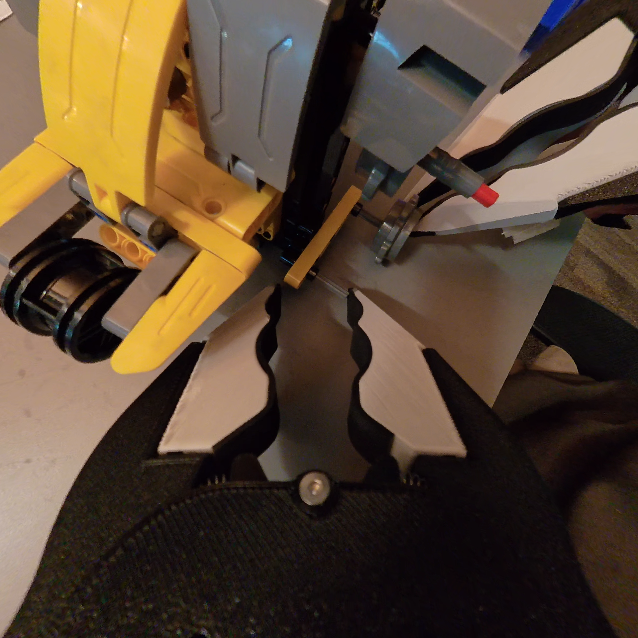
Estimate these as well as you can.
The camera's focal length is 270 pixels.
**Question:** Tell me the depth offset from the flat yellow beam seen at 322,238 to the grey table seen at 449,310. I need it in centimeters. A rough figure will do.
**Answer:** About 4 cm further away.

**Question:** Estimate the distance from the camera to pixel 564,93. I need it in centimeters. A rough figure will do.
**Answer:** Depth: 11 cm.

**Question:** depth of pixel 553,424 relative to pixel 430,379, how much more
I need it in centimeters. A rough figure will do.
**Answer:** 13 cm farther.

